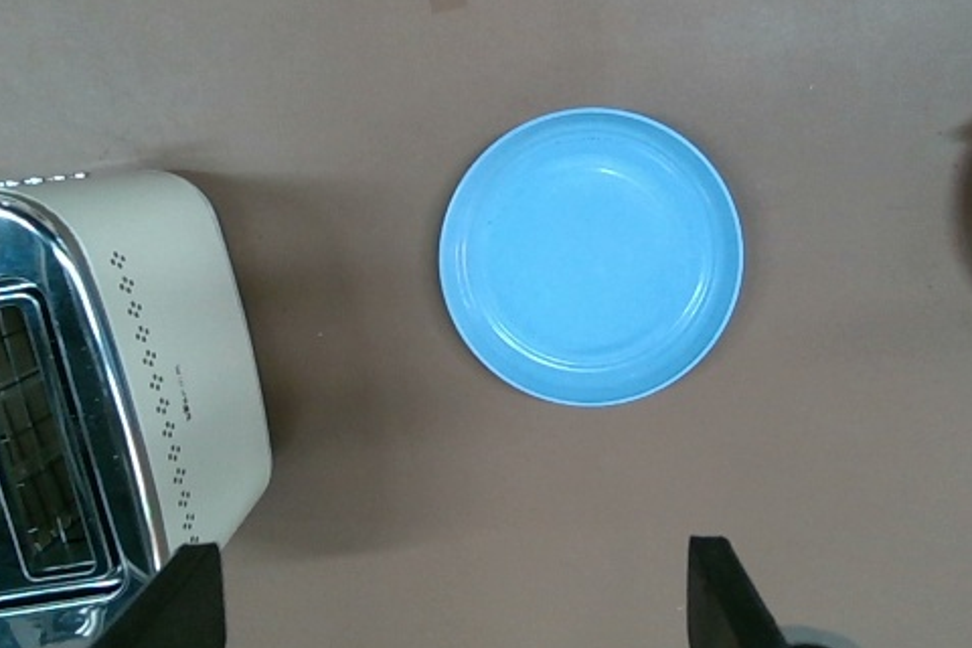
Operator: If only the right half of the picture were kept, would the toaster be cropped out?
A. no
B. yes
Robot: B.
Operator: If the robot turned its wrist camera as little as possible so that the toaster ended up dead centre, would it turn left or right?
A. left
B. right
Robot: A.
